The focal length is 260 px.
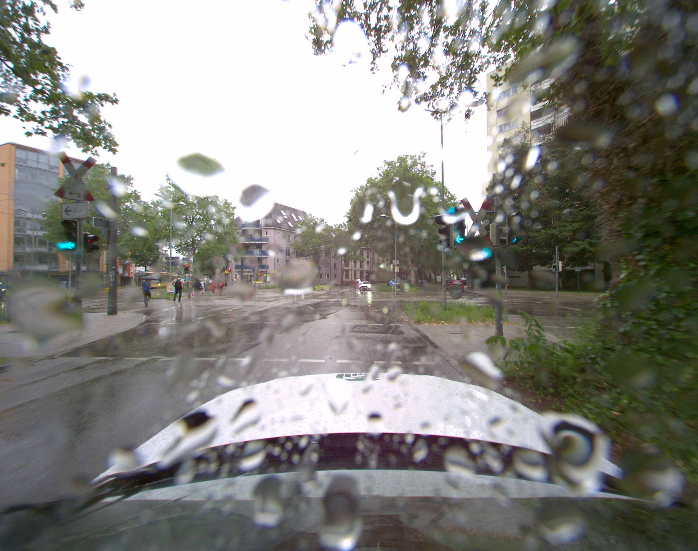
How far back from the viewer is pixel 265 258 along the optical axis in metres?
53.0

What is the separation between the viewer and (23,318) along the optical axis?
10795mm

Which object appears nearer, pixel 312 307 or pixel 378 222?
pixel 312 307

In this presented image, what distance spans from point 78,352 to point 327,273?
2374 inches

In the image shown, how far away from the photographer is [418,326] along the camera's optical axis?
320 inches

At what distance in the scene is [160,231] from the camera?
3086 centimetres

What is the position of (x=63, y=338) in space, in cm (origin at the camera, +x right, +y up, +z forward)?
(-780, -171, 701)

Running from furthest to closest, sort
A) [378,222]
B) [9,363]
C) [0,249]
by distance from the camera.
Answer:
[0,249], [378,222], [9,363]

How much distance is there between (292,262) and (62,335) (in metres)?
50.2

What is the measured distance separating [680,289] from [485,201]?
26.9 m

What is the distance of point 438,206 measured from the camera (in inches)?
265

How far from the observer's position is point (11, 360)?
16.0 ft

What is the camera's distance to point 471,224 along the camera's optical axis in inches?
258

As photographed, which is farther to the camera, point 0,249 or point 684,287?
point 0,249

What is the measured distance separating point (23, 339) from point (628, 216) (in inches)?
1474

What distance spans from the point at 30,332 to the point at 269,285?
37.8 metres

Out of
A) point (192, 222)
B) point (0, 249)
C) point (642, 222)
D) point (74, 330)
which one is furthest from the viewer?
point (0, 249)

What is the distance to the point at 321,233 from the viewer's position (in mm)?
52626

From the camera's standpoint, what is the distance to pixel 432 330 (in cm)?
727

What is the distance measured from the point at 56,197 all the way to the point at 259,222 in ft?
170

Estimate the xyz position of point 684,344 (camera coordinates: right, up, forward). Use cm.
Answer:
(767, -162, 606)

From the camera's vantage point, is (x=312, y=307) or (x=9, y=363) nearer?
(x=9, y=363)

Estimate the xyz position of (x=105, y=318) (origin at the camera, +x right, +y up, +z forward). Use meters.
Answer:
(-9.89, -1.77, 10.39)
